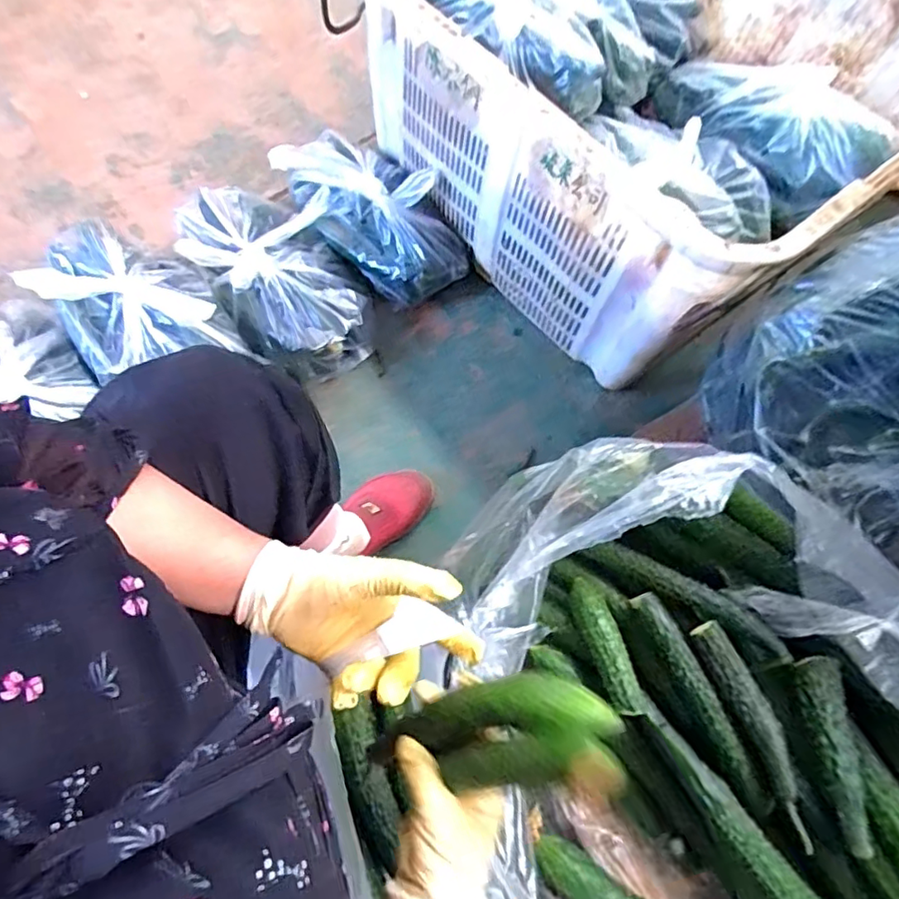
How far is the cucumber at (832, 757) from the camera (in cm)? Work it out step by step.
Edges: (811, 655), (862, 862)
Real size ≈ 18.3 cm
Size in pixels = √((862 - 811)² + (862 - 655)²) = 213 px
Focal length ≈ 580 px
Distance from the camera = focal length × real size / size in pixels = 580 × 18.3 / 213 = 49.8 cm
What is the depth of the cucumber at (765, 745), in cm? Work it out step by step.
Edges: (691, 628), (814, 853)
Real size ≈ 22.6 cm
Size in pixels = √((814 - 691)² + (853 - 628)²) = 256 px
Distance from the camera = focal length × real size / size in pixels = 580 × 22.6 / 256 = 51.2 cm
